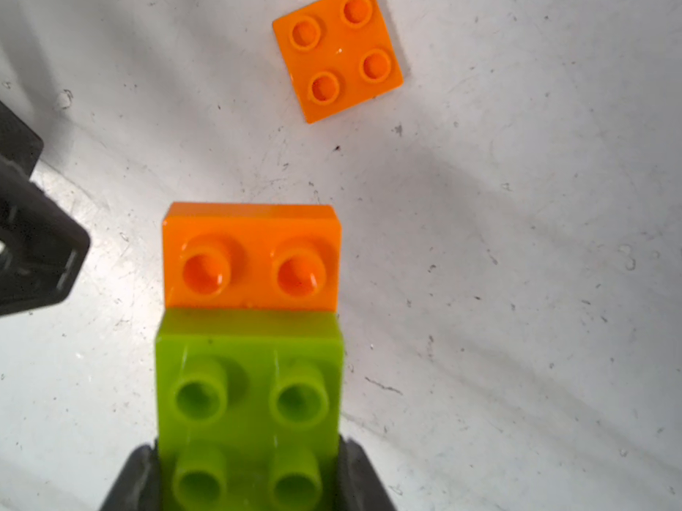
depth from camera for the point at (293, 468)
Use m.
0.085 meters
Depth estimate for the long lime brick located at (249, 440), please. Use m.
0.085 meters
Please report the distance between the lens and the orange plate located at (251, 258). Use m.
0.087 meters
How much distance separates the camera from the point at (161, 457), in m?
0.087 meters
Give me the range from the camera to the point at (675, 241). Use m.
0.183 meters
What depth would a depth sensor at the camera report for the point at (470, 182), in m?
0.170 meters
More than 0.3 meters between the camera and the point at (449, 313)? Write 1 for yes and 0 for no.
0
